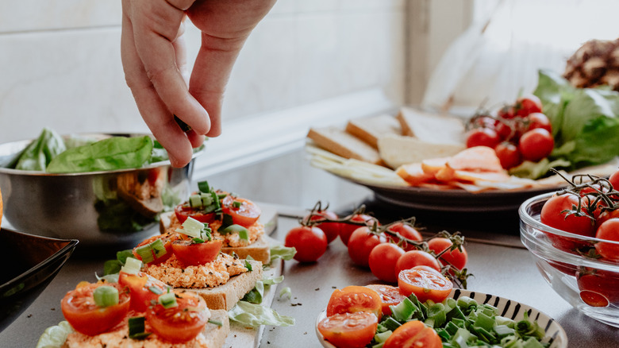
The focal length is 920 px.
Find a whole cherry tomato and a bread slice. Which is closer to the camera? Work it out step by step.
Whole cherry tomato: pixel (306, 242), depth ≈ 74.4 cm
Bread slice: pixel (413, 150), depth ≈ 94.7 cm
Depths: 74.4 < 94.7
Answer: whole cherry tomato
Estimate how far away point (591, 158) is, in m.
0.886
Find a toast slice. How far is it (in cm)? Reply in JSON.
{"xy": [344, 145], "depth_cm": 94.3}
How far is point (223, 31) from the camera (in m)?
0.632
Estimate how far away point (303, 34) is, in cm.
123.6
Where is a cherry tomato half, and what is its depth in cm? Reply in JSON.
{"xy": [92, 312], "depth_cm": 54.7}
